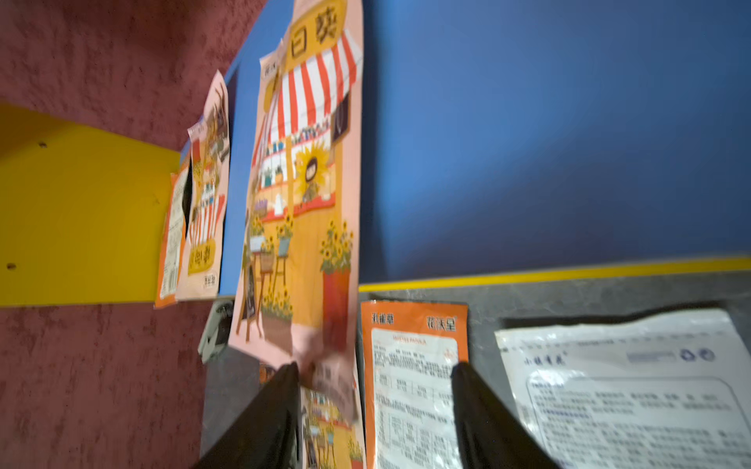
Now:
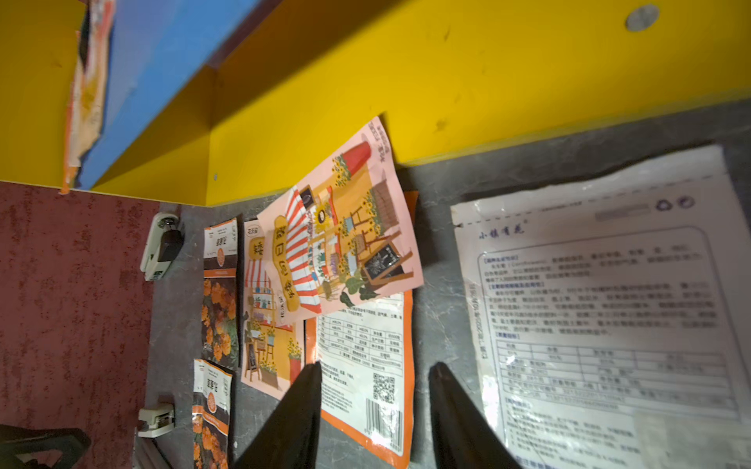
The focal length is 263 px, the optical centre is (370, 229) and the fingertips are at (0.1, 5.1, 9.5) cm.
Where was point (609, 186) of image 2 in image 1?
[636, 330]
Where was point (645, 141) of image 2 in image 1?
[659, 294]
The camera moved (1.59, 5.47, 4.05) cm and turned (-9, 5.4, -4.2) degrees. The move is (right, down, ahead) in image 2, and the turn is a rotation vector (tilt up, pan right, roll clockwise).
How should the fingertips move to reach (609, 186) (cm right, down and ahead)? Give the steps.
In image 1: (636, 330)
Lens distortion: small, but non-square pixels can throw off triangulation
Depth by eye ≈ 11.7 cm
Right of the camera = (x - centre x) × depth / focal length = (609 - 370) × 11.7 / 263 = 10.6 cm
Down from the camera = (y - centre y) × depth / focal length = (186 - 229) × 11.7 / 263 = -1.9 cm
Offset = (right, down, depth) - fingertips = (10.6, -1.9, 11.7) - (0.1, 5.1, 9.5) = (10.5, -7.0, 2.2) cm
Between the fingers? no
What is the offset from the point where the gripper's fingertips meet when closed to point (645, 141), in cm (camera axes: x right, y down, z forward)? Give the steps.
In image 1: (659, 294)
Lens distortion: small, but non-square pixels can throw off triangulation
Depth by eye ≈ 11.3 cm
Right of the camera ≈ 11.9 cm
Down from the camera ≈ -3.5 cm
Offset = (right, down, depth) - fingertips = (11.9, -3.5, 11.3) - (0.1, 5.1, 9.5) = (11.8, -8.6, 1.8) cm
Between the fingers? no
